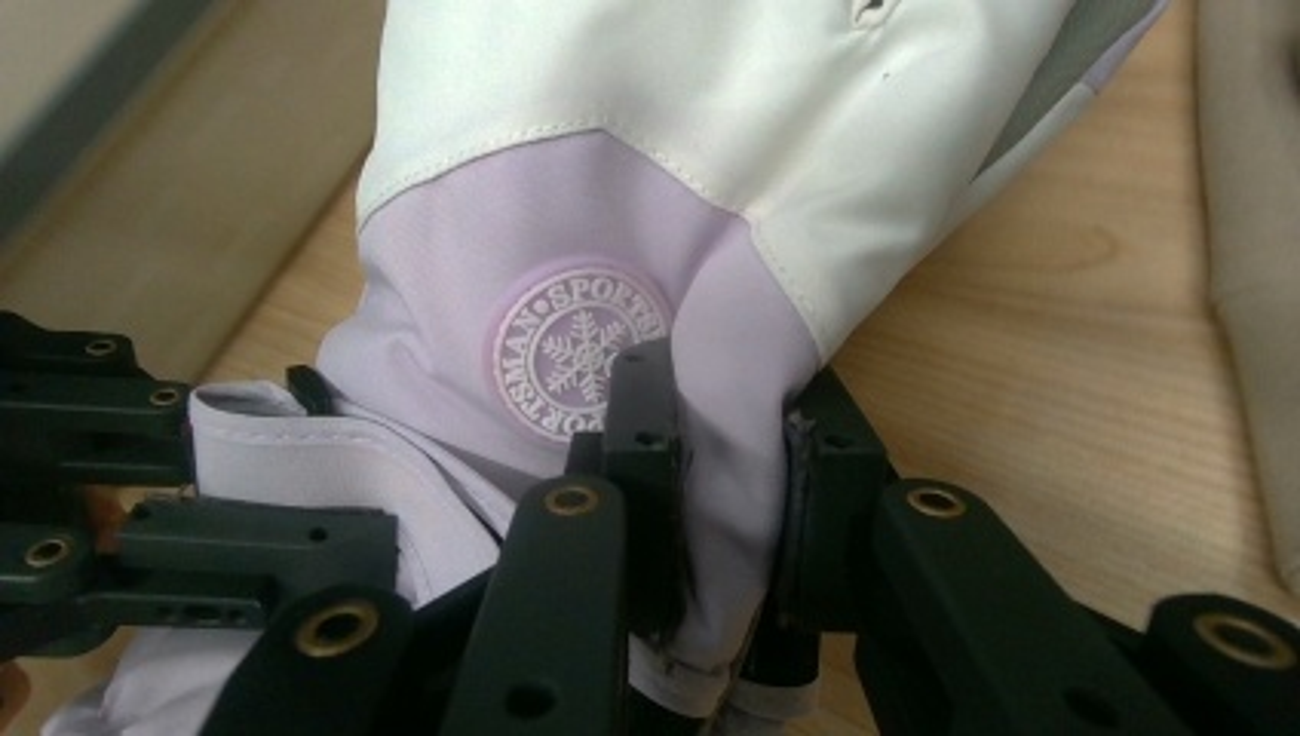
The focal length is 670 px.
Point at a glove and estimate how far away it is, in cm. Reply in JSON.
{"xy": [679, 170], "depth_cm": 8.5}
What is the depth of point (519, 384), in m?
0.092
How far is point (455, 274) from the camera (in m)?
0.088
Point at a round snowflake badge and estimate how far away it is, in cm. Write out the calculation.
Position in the image: (590, 314)
Opposite edges: (519, 417), (621, 275)
Size in the image = √((621 - 519)² + (417 - 275)²) = 175 px
True size ≈ 2.4 cm
Distance from the camera = focal length × true size / size in the image = 670 × 2.4 / 175 = 9.2 cm
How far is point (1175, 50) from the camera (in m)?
0.167
